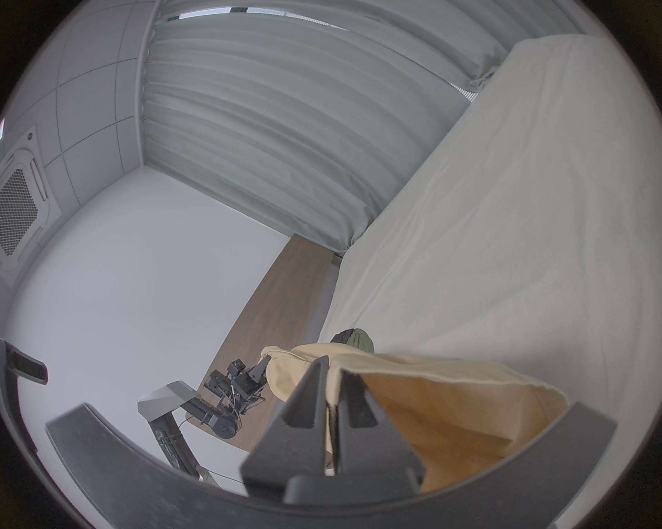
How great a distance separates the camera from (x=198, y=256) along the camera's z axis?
113.2 centimetres

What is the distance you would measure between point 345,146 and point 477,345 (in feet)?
3.715

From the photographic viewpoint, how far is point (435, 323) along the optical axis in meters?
0.345

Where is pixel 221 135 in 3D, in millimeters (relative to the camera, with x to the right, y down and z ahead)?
(-807, -960, 1014)

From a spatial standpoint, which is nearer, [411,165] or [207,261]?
[411,165]

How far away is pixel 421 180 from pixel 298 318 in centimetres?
106.9

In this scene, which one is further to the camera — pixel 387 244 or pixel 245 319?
pixel 245 319

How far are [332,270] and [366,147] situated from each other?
962mm

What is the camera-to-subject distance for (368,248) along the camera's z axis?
105.1 cm

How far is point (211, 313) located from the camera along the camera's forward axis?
0.973 meters

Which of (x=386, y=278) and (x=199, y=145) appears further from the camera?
(x=199, y=145)

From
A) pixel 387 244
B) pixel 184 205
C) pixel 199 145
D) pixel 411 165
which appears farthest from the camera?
pixel 184 205

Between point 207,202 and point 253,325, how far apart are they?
1.243 metres

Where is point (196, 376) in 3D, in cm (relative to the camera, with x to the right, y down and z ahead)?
(-73.8, 61.2, 74.2)

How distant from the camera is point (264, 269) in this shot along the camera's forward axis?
131.0 cm

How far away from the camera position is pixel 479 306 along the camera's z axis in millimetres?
263

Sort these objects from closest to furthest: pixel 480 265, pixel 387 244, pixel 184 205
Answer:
pixel 480 265 → pixel 387 244 → pixel 184 205

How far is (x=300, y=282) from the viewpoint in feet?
4.204

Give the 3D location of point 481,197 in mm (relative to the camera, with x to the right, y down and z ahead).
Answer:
(389, -174, 360)

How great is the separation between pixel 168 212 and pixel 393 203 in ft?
5.929

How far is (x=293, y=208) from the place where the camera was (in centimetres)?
137.1

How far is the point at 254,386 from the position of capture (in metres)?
0.344

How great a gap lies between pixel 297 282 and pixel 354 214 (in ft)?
2.129
